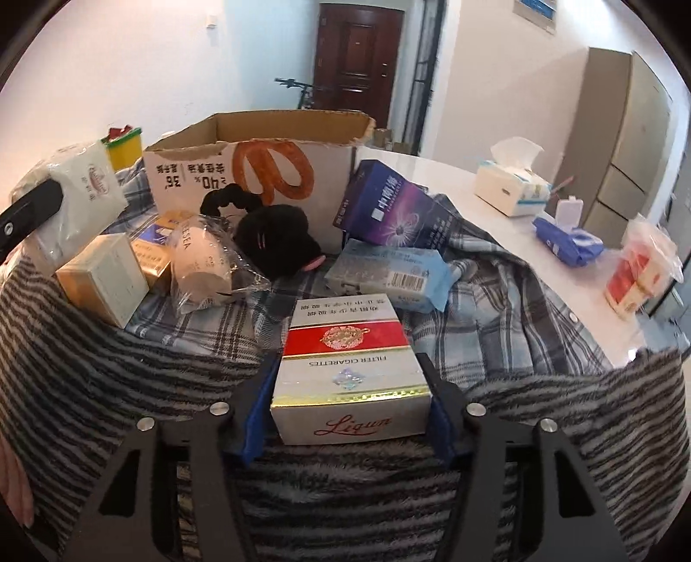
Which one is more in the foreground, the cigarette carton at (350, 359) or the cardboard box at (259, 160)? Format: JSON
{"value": "cigarette carton"}
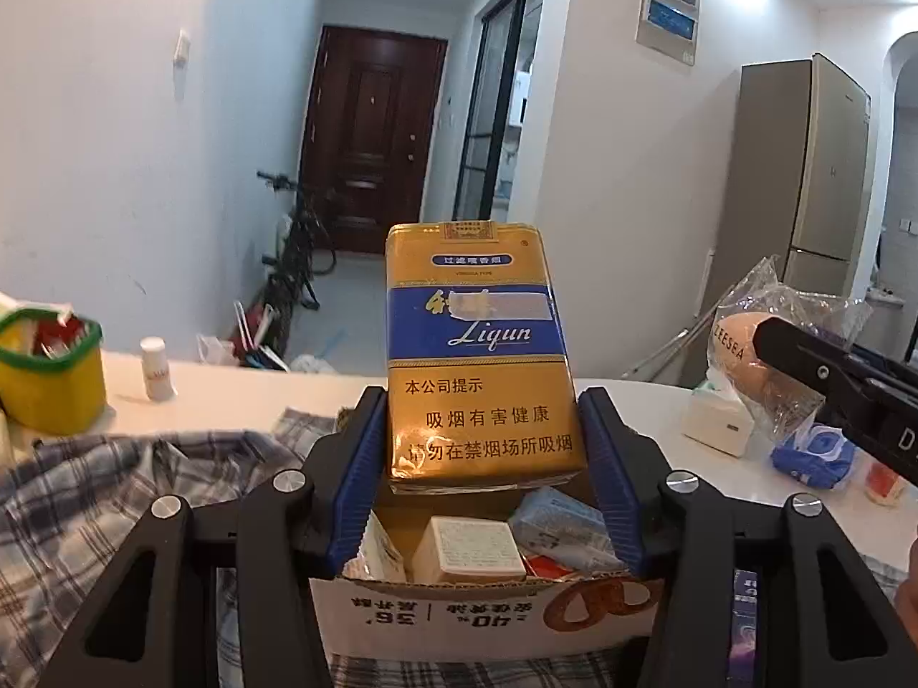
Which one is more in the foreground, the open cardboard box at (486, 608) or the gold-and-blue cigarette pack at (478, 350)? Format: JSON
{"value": "gold-and-blue cigarette pack"}
